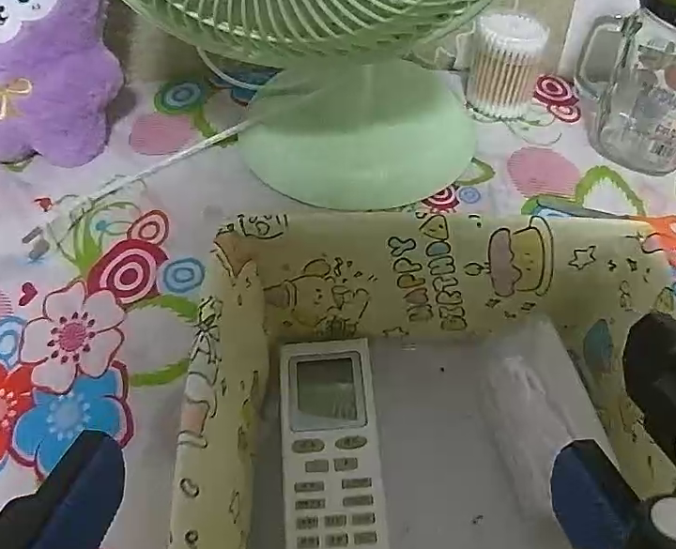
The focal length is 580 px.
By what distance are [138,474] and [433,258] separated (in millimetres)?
177

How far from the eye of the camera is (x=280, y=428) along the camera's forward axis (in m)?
0.269

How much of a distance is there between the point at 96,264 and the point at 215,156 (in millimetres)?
120

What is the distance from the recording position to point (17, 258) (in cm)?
35.1

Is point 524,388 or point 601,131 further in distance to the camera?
point 601,131

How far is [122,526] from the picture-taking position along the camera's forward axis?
24.6 centimetres

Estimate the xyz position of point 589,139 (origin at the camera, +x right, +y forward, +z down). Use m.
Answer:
(0.201, 0.425, -0.109)

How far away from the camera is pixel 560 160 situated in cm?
40.6

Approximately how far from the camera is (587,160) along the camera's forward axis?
16.06 inches

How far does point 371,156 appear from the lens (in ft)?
1.242

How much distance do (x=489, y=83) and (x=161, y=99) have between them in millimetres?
269

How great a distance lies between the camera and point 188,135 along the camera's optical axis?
0.423 meters

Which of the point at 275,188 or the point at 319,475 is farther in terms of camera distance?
the point at 275,188

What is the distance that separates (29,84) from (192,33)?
0.562ft

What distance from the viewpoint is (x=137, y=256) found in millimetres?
350

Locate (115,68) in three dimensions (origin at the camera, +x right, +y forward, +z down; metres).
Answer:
(-0.163, 0.383, -0.151)

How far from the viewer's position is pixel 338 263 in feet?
0.818

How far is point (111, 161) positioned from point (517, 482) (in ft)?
1.158

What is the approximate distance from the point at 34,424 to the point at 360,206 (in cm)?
24.0

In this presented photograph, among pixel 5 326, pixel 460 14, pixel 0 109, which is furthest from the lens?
pixel 0 109

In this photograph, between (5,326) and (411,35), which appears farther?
(5,326)

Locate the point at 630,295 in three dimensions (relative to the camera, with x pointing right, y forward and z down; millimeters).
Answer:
(135, 243, 9)

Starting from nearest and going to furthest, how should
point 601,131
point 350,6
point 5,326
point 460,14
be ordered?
point 350,6
point 460,14
point 5,326
point 601,131
